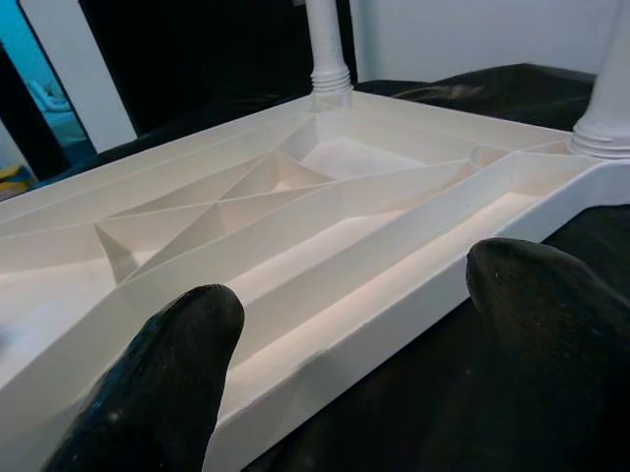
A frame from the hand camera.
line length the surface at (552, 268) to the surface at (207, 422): 7.3 cm
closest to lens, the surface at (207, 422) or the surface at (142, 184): The surface at (207, 422)
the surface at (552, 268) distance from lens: 7.5 cm
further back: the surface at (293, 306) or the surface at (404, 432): The surface at (293, 306)
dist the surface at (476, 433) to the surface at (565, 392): 11.3 cm
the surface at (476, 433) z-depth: 16.2 cm
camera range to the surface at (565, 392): 6.7 cm
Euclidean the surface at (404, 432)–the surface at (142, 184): 29.9 cm
